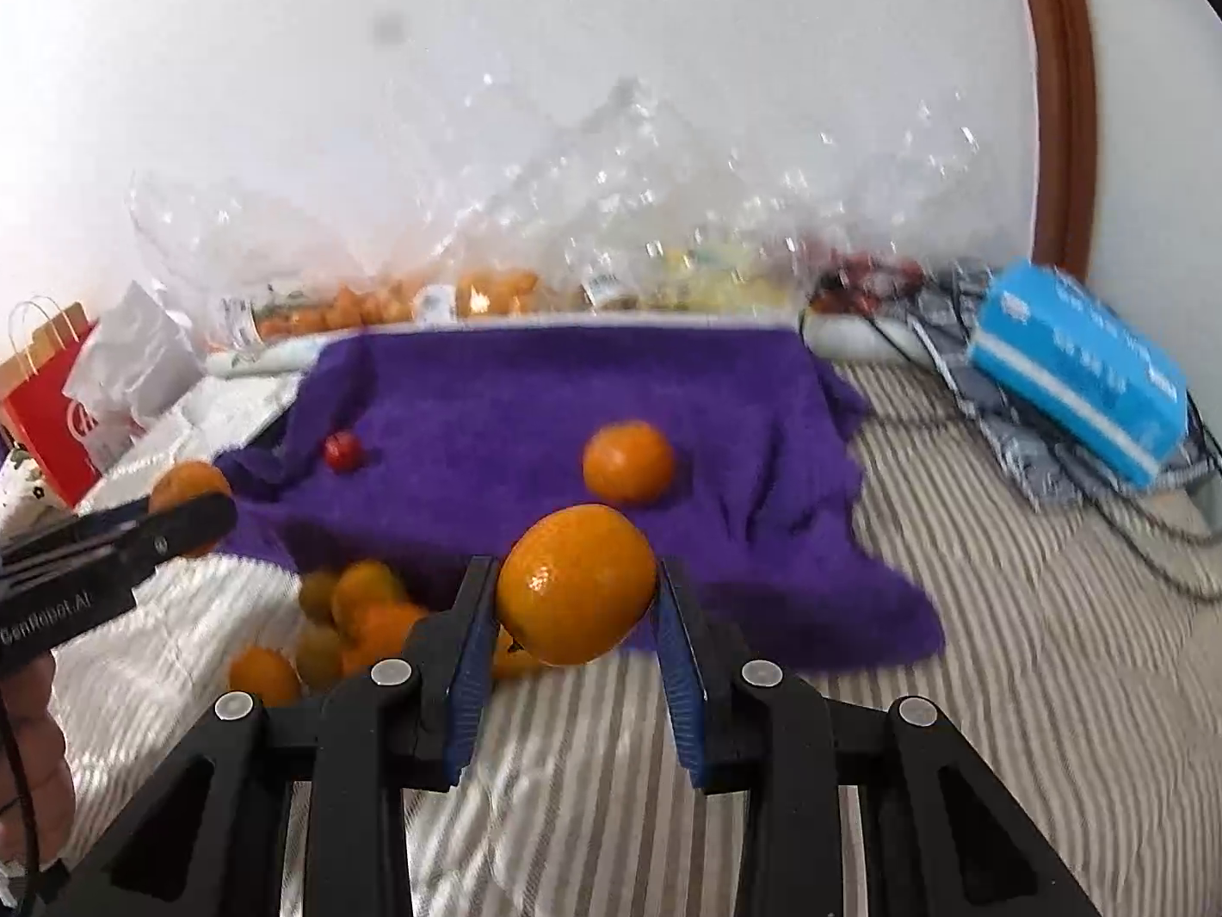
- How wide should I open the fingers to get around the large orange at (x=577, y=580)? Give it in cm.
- about 2.9 centimeters
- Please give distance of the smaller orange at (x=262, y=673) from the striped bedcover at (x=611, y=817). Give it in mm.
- about 141 millimeters
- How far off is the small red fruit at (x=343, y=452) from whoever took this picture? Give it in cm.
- about 29.9 centimeters
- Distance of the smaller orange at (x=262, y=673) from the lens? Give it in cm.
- about 16.9 centimeters
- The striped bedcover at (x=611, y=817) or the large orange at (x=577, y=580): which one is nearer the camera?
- the large orange
